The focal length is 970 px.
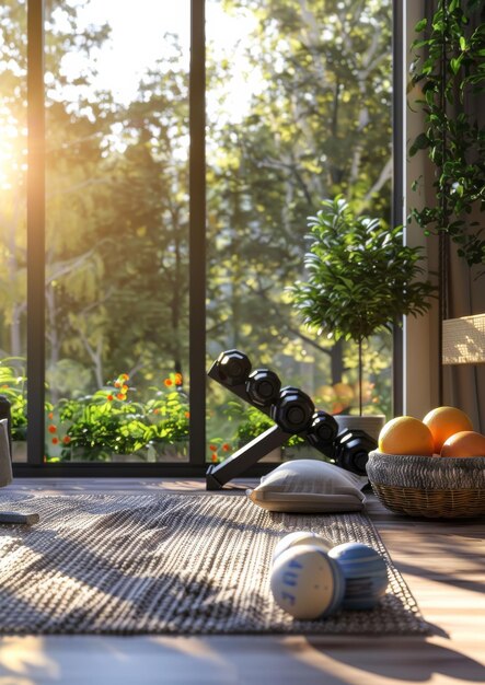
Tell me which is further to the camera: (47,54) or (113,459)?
(47,54)

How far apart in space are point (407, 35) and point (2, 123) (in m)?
2.90

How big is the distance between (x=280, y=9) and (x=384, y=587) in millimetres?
5423

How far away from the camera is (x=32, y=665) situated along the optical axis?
4.71ft

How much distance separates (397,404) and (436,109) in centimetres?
133

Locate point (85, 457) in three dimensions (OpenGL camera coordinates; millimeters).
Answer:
(-762, -562, -4723)

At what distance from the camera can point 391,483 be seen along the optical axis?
287 centimetres

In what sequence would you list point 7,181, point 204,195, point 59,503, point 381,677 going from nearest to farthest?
point 381,677
point 59,503
point 204,195
point 7,181

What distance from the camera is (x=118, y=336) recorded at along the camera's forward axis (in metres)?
6.42

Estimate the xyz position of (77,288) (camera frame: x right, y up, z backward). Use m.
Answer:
(-1.09, 0.36, -6.40)

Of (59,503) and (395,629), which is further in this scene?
(59,503)

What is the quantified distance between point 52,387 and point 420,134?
3.16 m

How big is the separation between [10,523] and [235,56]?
4451mm

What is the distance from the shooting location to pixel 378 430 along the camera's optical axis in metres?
4.02

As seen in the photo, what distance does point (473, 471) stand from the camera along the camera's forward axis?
276 cm

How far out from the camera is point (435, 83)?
4004 millimetres

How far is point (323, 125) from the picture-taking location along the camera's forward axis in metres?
6.54

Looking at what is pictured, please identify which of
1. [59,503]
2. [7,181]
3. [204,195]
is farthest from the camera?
[7,181]

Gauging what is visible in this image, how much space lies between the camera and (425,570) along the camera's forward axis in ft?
7.16

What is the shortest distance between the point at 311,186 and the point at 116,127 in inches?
53.5

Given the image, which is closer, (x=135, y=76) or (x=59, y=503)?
(x=59, y=503)

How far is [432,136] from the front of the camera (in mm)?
3994

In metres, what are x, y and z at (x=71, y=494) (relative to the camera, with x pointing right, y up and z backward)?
(-0.64, -0.57, -3.64)
